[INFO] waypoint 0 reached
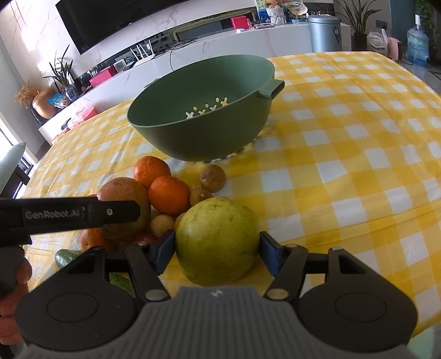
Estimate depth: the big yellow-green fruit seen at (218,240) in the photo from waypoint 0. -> 11.2 cm
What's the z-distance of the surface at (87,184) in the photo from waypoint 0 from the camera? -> 31.5 cm
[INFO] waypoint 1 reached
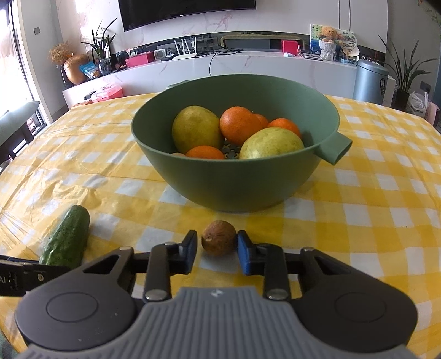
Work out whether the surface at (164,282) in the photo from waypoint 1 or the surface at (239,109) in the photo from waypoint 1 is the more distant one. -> The surface at (239,109) in the photo from waypoint 1
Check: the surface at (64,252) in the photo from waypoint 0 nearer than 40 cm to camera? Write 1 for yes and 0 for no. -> 1
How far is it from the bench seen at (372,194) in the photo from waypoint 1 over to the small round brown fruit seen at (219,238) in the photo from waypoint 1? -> 18.2 cm
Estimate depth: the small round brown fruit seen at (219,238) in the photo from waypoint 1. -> 13.6 cm
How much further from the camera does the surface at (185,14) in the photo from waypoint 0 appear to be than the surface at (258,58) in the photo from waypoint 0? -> 105.5 cm
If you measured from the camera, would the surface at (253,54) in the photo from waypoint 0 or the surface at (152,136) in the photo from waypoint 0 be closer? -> The surface at (152,136) in the photo from waypoint 0
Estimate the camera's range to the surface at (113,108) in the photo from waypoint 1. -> 45.5 cm
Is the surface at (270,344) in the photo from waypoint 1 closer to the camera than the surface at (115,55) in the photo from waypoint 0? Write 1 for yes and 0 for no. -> 1
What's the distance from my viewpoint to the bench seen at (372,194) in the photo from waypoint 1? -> 18.5 cm
